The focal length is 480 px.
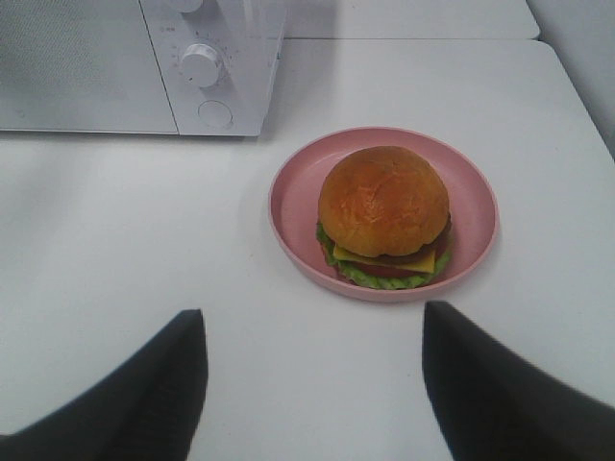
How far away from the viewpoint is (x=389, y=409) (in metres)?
0.35

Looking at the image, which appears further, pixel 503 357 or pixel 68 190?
pixel 68 190

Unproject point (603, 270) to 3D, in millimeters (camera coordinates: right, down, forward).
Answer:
(258, 50, 422)

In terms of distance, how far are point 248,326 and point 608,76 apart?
0.50 m

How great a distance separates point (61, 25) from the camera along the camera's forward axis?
445 millimetres

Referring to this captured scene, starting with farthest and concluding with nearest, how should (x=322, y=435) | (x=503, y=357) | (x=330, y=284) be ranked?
(x=330, y=284)
(x=322, y=435)
(x=503, y=357)

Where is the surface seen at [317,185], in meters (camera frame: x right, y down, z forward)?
(0.010, -0.028, 0.486)

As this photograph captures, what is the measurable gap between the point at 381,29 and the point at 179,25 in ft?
1.20

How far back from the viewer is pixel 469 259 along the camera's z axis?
41.1 centimetres

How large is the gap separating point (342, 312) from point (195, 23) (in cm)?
28.6

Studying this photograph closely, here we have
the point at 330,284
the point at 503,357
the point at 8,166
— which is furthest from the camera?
the point at 8,166

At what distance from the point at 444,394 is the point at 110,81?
0.48m

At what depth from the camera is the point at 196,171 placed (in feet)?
1.69

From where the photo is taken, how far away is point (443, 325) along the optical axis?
0.345 ft

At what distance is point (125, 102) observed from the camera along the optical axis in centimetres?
50.6

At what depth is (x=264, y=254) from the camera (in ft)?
1.45

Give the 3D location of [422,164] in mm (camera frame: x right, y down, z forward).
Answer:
(90, -38, 376)

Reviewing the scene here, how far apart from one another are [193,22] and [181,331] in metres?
0.39

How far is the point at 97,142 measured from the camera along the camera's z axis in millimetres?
549

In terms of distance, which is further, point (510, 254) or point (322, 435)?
point (510, 254)

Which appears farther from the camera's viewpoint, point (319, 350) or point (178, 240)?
point (178, 240)

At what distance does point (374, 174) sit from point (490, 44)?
0.43m

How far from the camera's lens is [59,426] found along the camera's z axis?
0.07 metres
